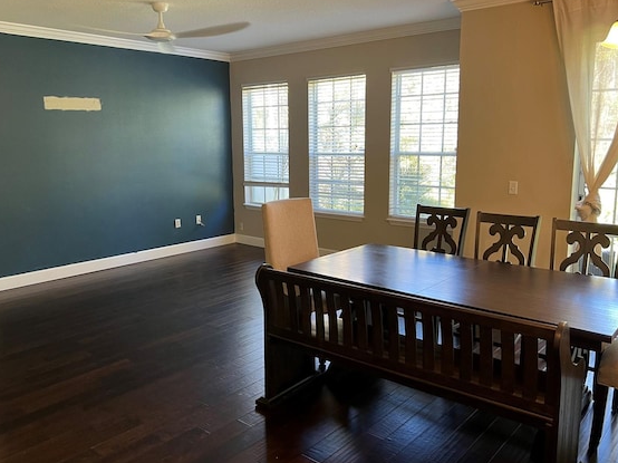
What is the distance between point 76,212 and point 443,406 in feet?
14.5

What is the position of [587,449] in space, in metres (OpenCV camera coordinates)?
(1.33, 1.04, 2.48)

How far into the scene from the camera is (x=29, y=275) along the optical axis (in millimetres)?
5229

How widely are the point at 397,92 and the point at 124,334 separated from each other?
3.64m

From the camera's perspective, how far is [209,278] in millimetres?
5451

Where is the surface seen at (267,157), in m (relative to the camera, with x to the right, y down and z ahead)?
(-0.57, -1.00, 6.84)

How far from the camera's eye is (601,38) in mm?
3518

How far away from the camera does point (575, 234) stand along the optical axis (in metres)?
3.05

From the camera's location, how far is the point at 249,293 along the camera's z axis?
4886mm

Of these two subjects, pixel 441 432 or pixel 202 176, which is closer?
pixel 441 432

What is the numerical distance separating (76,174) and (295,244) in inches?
127

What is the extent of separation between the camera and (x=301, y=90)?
20.5 feet

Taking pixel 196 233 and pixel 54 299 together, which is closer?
pixel 54 299

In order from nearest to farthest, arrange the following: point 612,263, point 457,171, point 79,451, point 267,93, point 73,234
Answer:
point 79,451, point 612,263, point 457,171, point 73,234, point 267,93

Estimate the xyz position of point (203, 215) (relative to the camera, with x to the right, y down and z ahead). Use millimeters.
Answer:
(-1445, -215, 6916)

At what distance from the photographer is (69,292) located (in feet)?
16.3

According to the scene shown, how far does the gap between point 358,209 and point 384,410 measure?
3433 millimetres

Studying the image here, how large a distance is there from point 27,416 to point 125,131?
3.86 meters

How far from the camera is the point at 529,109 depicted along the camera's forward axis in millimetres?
3975

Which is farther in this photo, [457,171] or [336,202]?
[336,202]

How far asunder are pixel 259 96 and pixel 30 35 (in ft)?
9.11

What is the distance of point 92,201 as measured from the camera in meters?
5.67

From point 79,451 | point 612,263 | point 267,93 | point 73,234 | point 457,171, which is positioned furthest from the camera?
point 267,93
